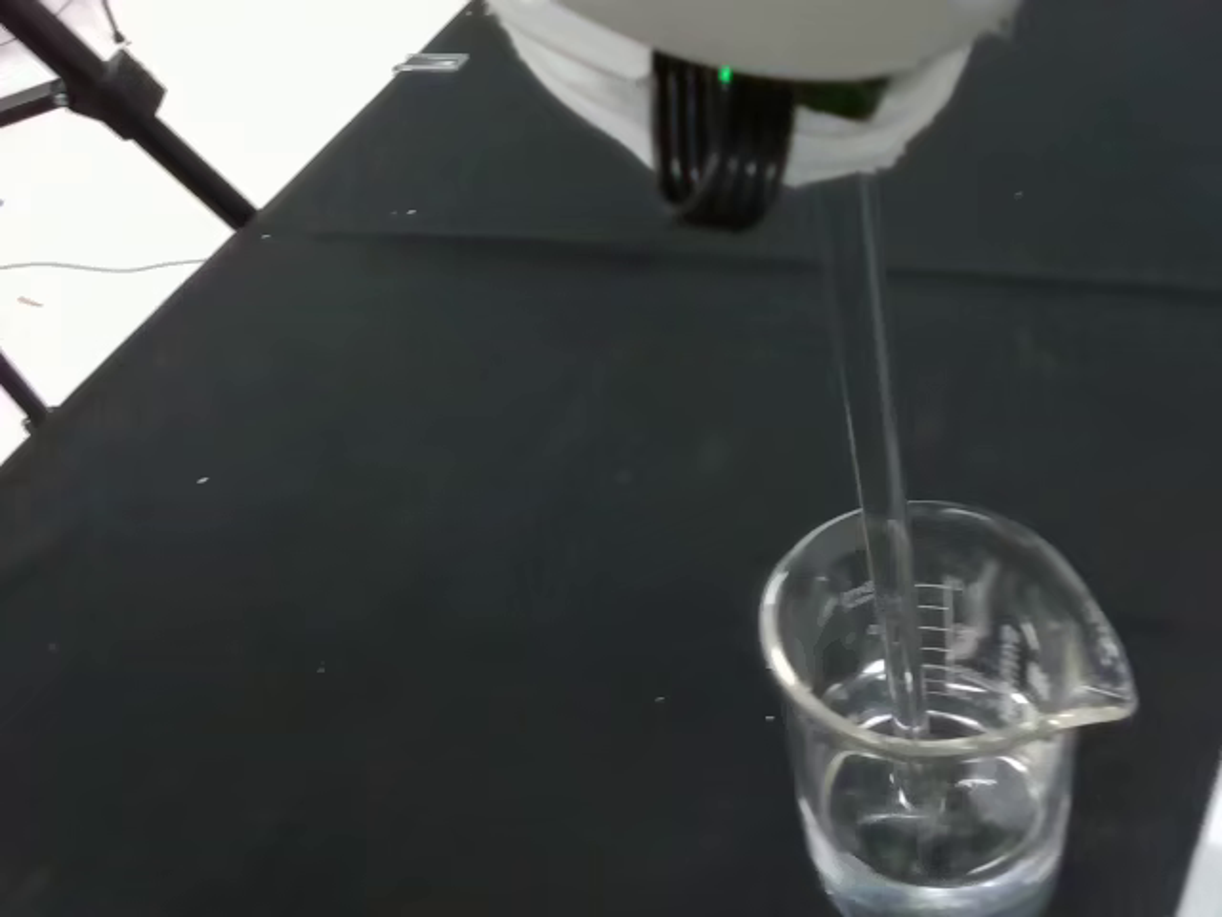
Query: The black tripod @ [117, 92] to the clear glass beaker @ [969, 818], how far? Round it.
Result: 22 in
